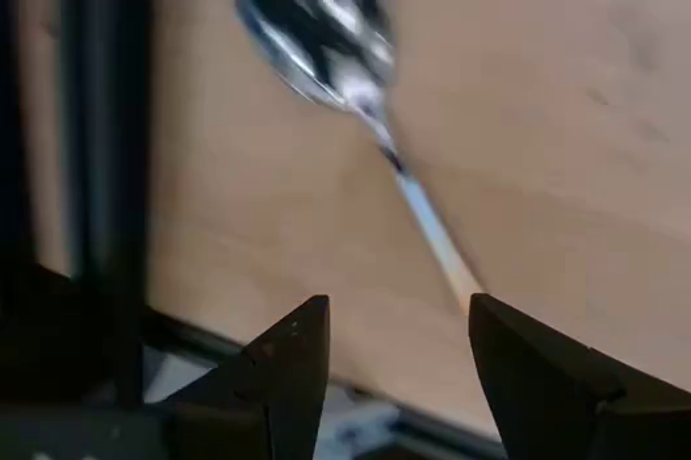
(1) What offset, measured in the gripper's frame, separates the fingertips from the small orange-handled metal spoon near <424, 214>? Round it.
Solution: 0.01 metres to the right, 0.02 metres up, 0.03 metres forward
